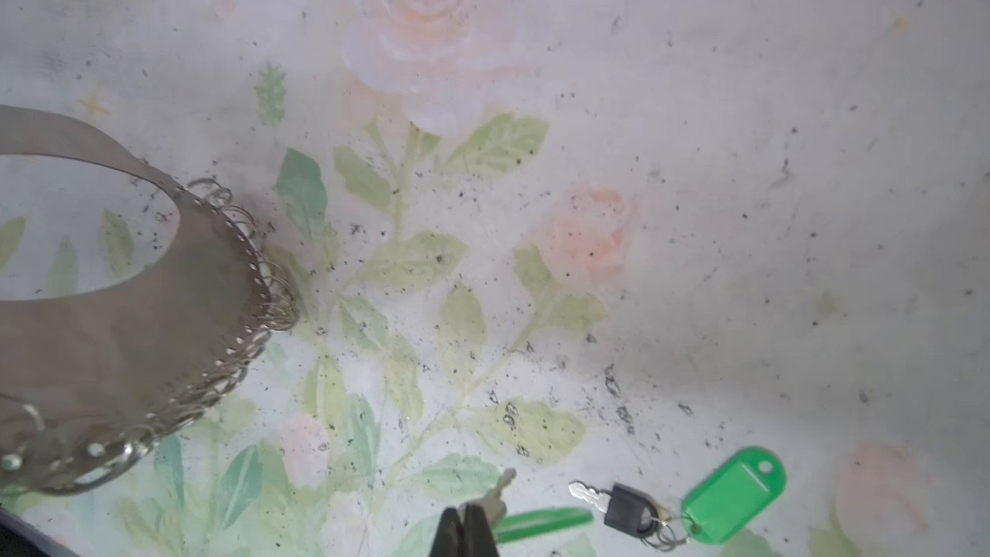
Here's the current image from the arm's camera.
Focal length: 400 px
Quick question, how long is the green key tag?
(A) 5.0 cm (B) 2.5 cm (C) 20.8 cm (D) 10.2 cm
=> (A) 5.0 cm
